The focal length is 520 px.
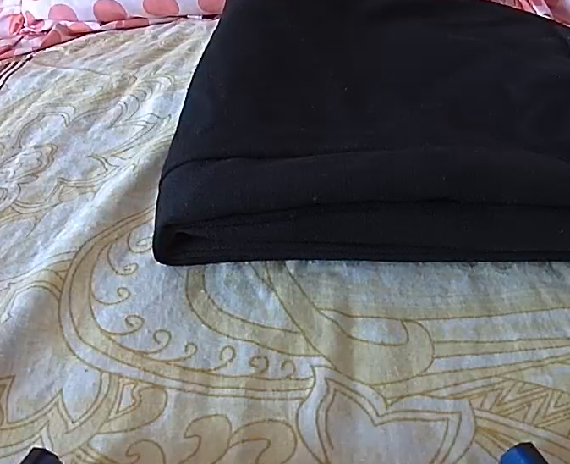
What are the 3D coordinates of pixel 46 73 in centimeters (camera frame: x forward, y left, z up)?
(32.1, 16.1, 11.4)

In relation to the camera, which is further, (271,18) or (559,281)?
(271,18)

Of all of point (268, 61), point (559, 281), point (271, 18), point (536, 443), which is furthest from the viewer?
point (271, 18)

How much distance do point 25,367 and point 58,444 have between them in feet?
0.105

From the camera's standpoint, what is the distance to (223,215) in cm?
16.9

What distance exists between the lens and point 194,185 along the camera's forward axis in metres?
0.172

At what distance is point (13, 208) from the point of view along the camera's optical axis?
0.209 metres

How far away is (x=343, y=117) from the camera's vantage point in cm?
20.2

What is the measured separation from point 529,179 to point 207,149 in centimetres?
11.5

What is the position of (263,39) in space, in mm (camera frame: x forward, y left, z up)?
(240, 10, 94)

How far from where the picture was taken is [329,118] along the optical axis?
0.201 meters

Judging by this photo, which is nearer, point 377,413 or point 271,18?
point 377,413

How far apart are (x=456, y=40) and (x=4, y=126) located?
259 millimetres

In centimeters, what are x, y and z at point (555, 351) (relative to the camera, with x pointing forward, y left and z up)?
(13.9, -8.2, -3.4)

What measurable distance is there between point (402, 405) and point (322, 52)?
173mm

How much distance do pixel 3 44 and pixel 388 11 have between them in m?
0.318

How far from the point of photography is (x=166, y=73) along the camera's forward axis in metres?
0.296

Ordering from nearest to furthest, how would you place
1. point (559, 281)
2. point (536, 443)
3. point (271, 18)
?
point (536, 443)
point (559, 281)
point (271, 18)

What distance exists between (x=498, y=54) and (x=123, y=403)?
24.2 centimetres

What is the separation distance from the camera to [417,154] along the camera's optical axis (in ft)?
0.564

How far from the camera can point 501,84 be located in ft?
0.735

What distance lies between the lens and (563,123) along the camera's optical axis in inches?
7.85

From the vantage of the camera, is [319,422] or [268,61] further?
[268,61]
